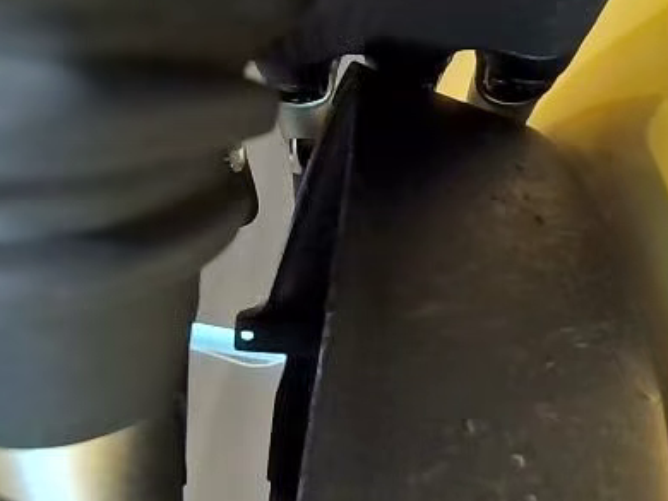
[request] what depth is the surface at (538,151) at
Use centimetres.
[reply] Roughly 9.6 cm from the viewpoint.
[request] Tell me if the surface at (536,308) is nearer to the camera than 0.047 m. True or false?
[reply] False
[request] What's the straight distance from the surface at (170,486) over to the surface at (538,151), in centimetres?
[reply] Looks like 8.3 cm.
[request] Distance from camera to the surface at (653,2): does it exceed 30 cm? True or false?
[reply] False
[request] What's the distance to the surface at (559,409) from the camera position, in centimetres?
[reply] Approximately 6.8 cm.
